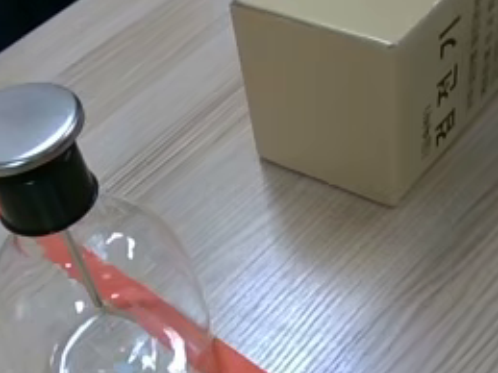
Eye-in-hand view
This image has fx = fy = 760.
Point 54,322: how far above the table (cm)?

7

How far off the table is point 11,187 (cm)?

14

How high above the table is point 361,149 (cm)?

3

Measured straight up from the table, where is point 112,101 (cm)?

0

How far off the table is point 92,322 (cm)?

6

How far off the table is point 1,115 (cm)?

15

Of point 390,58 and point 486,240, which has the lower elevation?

point 486,240

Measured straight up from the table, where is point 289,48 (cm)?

8

